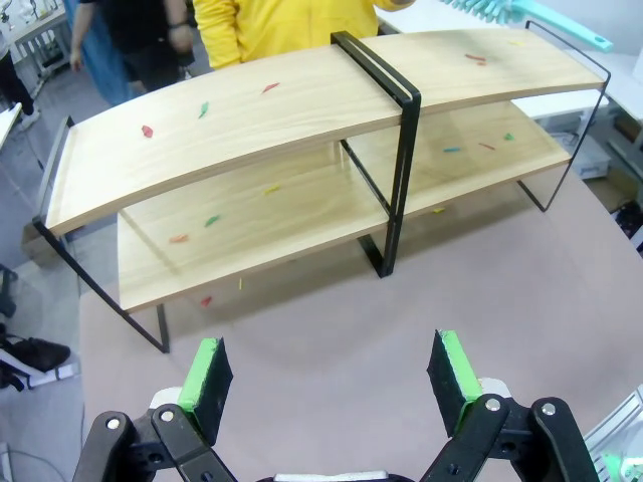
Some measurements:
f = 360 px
Estimate how far the surface at (475, 280) lies from the surface at (353, 265) in the physical scene.
[1] 22.7cm
[2] 5.1cm
[3] 10.8cm
1
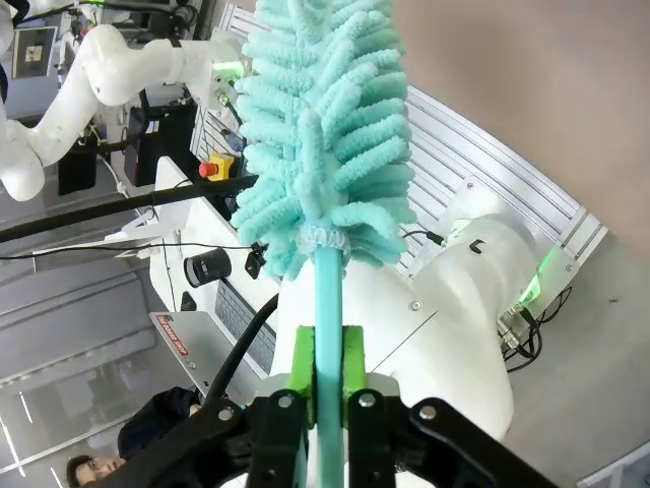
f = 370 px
Estimate how far the surface at (582, 438) lies from the surface at (390, 420) in the physical scene.
[1] 711.4cm
[2] 342.7cm
[3] 165.1cm
[4] 79.5cm
3
